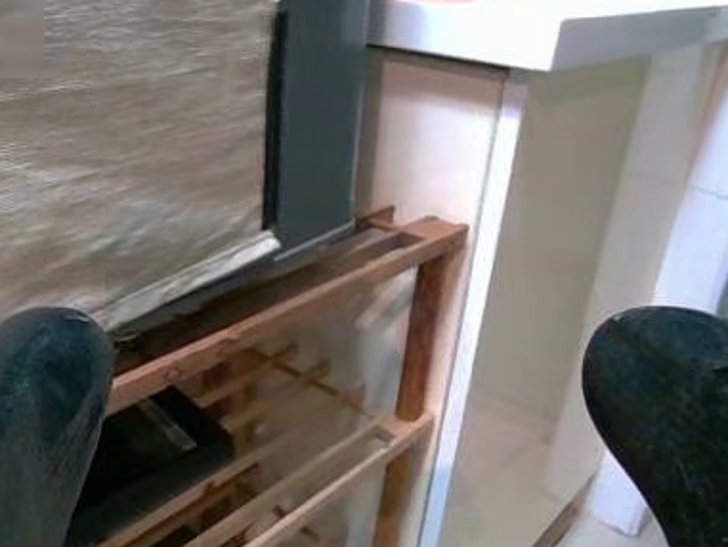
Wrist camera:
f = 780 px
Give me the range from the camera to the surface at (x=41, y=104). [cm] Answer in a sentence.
The distance from the camera to the surface at (x=41, y=104) is 30 cm.
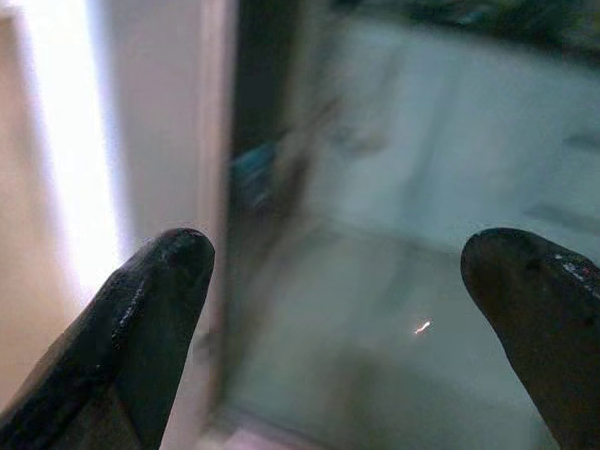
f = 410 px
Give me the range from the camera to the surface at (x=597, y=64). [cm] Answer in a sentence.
The distance from the camera to the surface at (x=597, y=64) is 79 cm.
